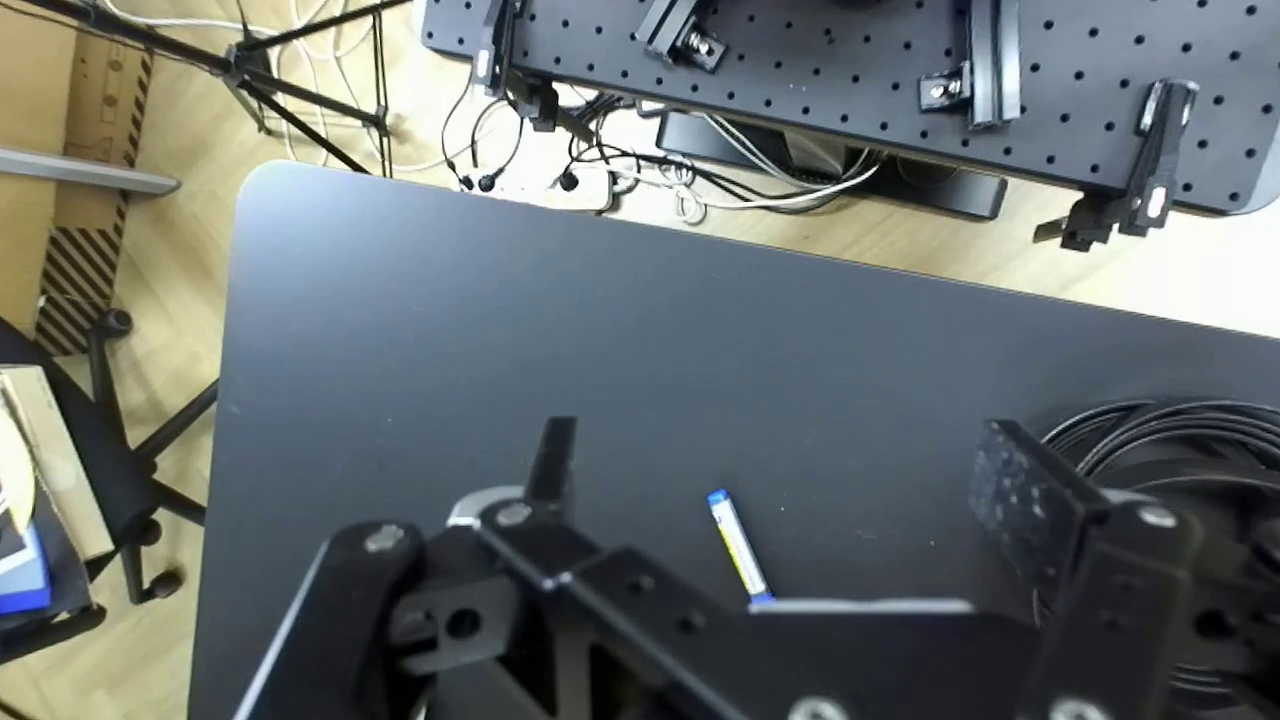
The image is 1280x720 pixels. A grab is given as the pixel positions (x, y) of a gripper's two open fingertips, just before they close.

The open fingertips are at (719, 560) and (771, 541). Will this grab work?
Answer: Yes

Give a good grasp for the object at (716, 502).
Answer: [[720, 547], [759, 532]]

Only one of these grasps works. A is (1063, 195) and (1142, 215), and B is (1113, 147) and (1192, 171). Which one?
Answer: B

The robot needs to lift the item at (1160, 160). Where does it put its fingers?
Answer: [[1119, 154], [1186, 163]]

